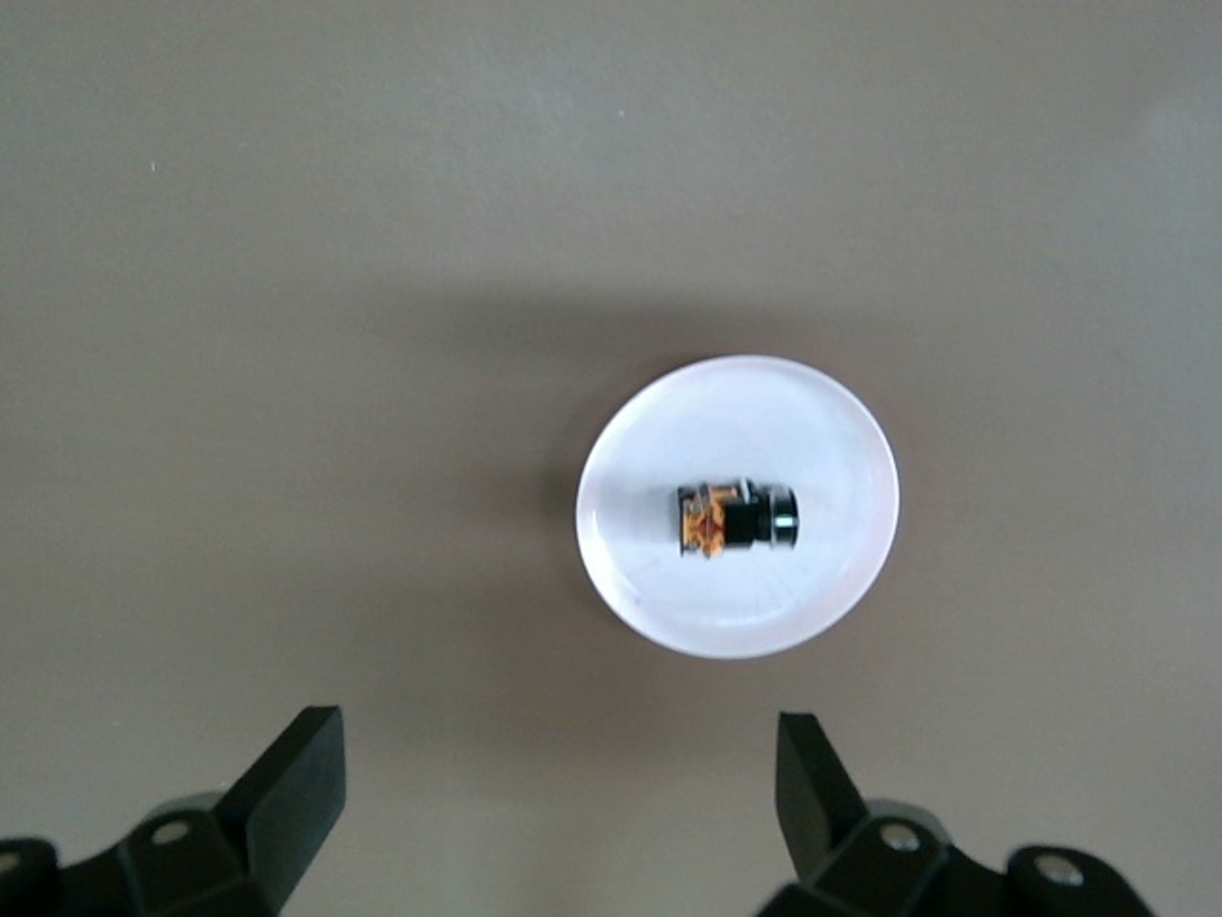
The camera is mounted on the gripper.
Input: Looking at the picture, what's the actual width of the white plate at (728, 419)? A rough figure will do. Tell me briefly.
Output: That'd be about 184 mm.
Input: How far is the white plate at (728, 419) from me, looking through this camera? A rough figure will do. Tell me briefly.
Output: Approximately 423 mm.
